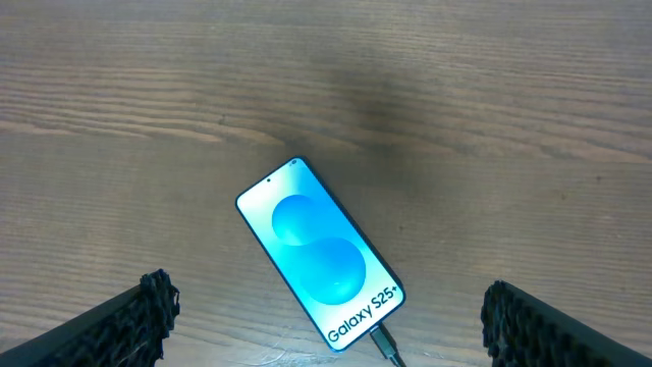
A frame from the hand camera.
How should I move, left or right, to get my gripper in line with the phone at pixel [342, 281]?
right
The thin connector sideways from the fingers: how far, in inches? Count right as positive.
+1.7
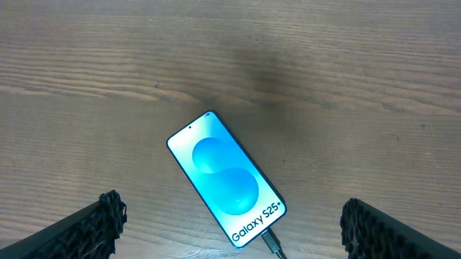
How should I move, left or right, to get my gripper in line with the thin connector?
right
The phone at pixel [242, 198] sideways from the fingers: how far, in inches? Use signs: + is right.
+0.5
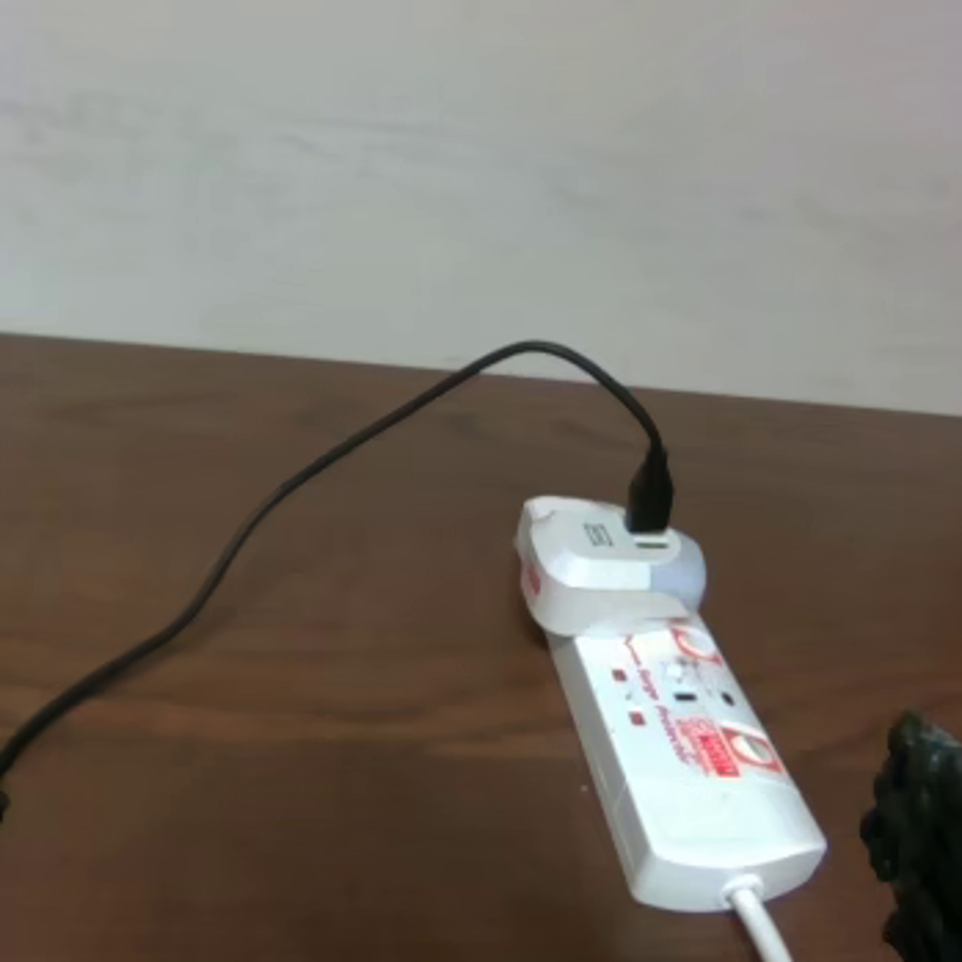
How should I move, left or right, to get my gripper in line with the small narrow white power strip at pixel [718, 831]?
right
